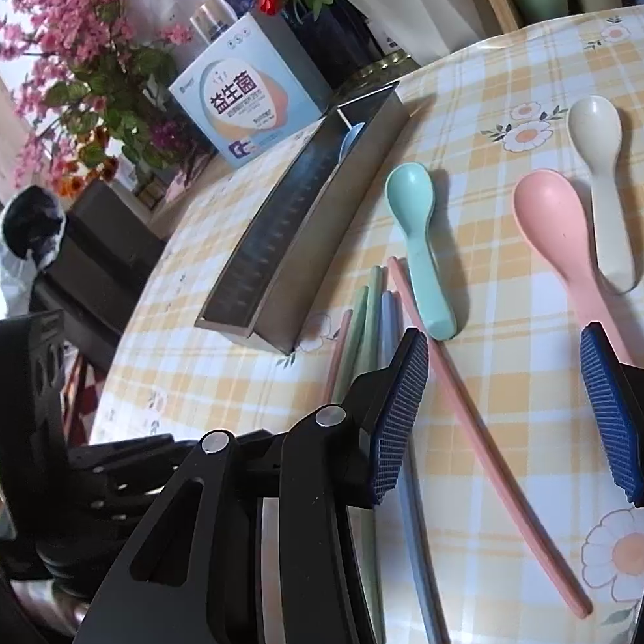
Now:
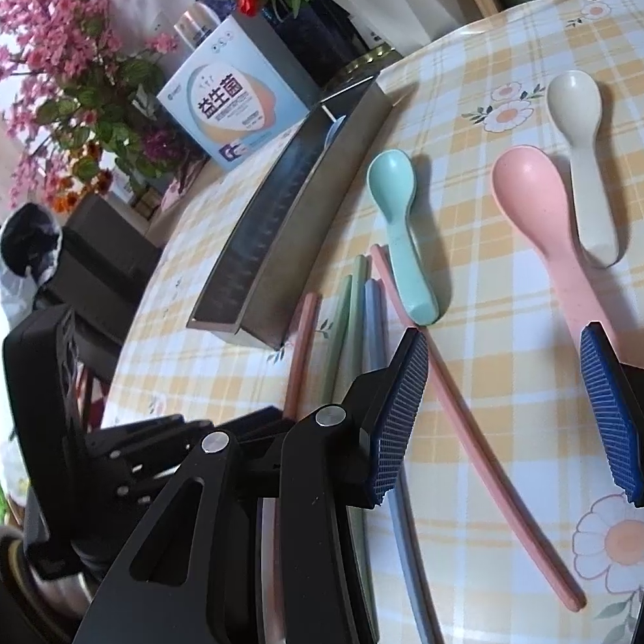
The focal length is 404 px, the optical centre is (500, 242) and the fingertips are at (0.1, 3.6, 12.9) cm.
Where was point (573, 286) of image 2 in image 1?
[591, 310]
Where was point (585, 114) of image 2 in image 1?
[606, 142]
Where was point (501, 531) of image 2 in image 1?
[513, 541]
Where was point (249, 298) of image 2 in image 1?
[263, 302]
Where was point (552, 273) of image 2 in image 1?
[570, 296]
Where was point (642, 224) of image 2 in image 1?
out of view
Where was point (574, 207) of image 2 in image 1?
[594, 233]
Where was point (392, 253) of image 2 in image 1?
[412, 268]
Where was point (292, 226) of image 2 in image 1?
[307, 231]
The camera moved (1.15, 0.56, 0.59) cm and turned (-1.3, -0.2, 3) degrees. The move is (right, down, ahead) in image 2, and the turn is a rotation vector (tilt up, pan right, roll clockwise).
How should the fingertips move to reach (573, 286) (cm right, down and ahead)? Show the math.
Match in image 1: (591, 310)
Lens distortion: too large to triangulate
Depth by eye: about 16.4 cm
Right of the camera = (x - centre x) * depth / focal length = (573 - 500) * 16.4 / 404 = 3.0 cm
Down from the camera = (y - centre y) * depth / focal length = (286 - 242) * 16.4 / 404 = 1.8 cm
From the fingertips = (right, down, depth) - fingertips = (3.0, 1.8, 16.4) - (0.1, 3.6, 12.9) = (2.9, -1.8, 3.5) cm
Would the fingertips close on that exact spot? no
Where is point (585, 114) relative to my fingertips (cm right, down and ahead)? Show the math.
Match in image 1: (606, 142)
Lens distortion: small
Without the rotation = (606, 142) rotated by (1.3, 0.2, -3) degrees = (602, 127)
Parallax in x = 602 - 585 = 17 px
Pixels from centre = 602 - 500 = 102 px
Depth = (focal length * move right - pixels from centre * move ahead) / parallax = (404 * 1.15 - 102 * 0.59) / 17 = (464.6 - 60.18) / 17 = 404.42 / 17 = 23.8 cm
Right of the camera: about 5.3 cm
Down from the camera: about -7.9 cm
From the fingertips = (right, down, depth) - fingertips = (5.3, -7.9, 23.8) - (0.1, 3.6, 12.9) = (5.2, -11.5, 10.9) cm
Would the fingertips close on that exact spot? no
